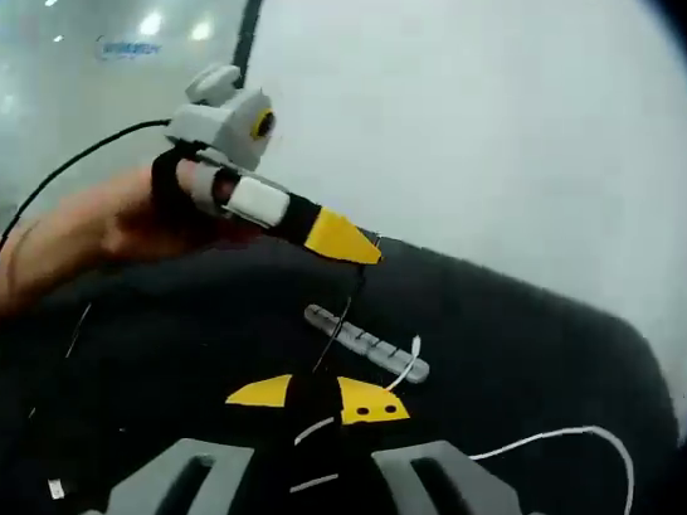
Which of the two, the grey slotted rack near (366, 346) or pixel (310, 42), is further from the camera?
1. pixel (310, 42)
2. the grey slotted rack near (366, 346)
1.
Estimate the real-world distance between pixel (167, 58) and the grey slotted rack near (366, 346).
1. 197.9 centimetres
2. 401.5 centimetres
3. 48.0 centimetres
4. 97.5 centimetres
4.
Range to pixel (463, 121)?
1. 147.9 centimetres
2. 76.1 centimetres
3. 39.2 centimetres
3.
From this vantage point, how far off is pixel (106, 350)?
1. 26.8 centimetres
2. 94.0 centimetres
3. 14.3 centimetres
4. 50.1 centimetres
3.
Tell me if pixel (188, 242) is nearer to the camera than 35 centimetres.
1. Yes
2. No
1.
